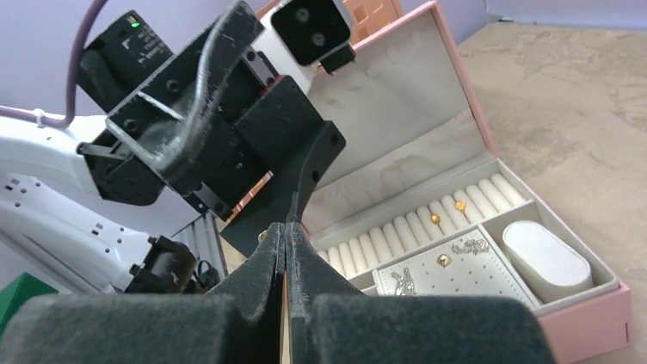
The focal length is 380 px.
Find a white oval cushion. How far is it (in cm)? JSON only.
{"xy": [554, 268], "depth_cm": 27.0}
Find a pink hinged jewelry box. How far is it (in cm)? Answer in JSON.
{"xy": [428, 223], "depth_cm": 38.7}
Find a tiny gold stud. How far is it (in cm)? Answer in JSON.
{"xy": [442, 260], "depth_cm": 33.9}
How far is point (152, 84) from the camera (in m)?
0.19
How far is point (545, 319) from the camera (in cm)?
25.8
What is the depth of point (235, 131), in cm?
22.4
